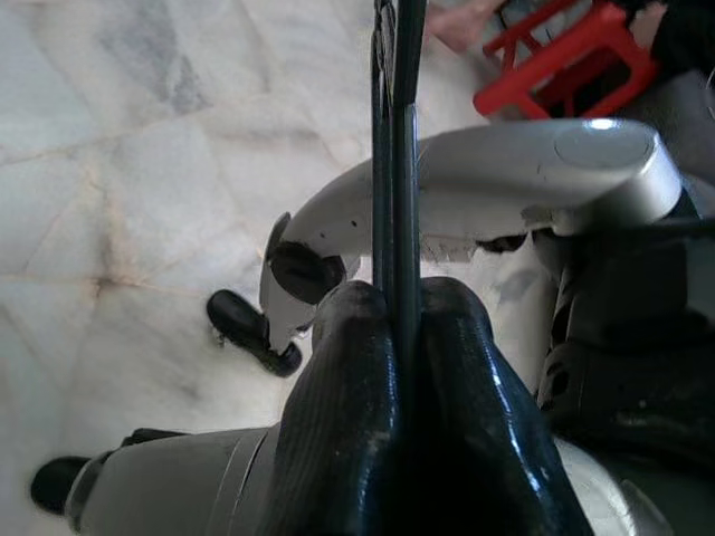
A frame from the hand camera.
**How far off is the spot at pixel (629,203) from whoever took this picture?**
Maybe 25.6 cm.

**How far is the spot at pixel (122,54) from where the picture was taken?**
It's 79.5 cm away.

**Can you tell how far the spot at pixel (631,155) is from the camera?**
The depth is 25.6 cm.

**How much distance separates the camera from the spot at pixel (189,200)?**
It's roughly 77.5 cm from the lens.

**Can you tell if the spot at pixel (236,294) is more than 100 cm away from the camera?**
No

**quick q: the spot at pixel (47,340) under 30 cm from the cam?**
No

